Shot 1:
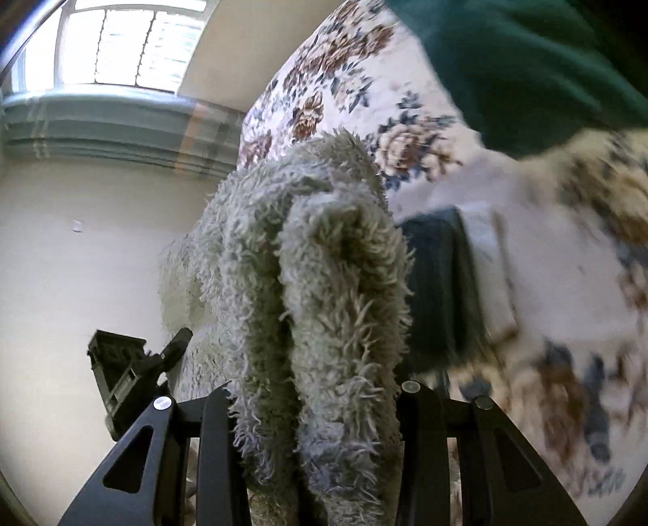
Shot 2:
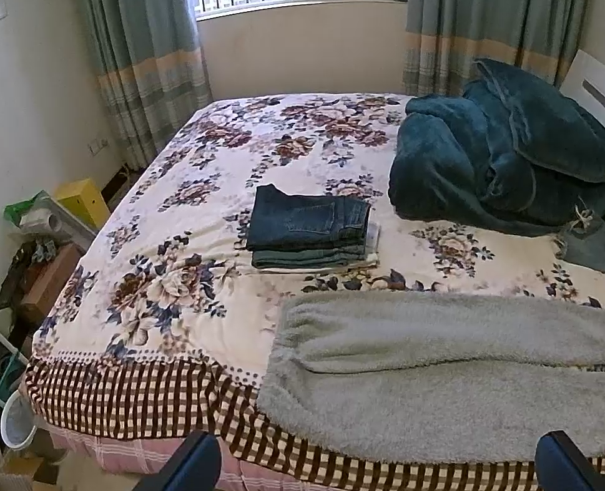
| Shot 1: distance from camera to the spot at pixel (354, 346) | 57 millimeters |
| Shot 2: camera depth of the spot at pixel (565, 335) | 772 millimeters |
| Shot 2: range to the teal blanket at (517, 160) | 989 millimeters |
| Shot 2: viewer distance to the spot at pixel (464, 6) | 1551 millimeters |
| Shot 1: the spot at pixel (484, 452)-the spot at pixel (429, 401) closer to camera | the spot at pixel (484, 452) |
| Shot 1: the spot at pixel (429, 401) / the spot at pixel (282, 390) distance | 46 millimeters |
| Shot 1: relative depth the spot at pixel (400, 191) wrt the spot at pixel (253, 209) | 370 millimeters |
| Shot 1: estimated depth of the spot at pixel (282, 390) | 63 millimeters |
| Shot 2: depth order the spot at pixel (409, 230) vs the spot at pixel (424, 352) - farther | the spot at pixel (409, 230) |
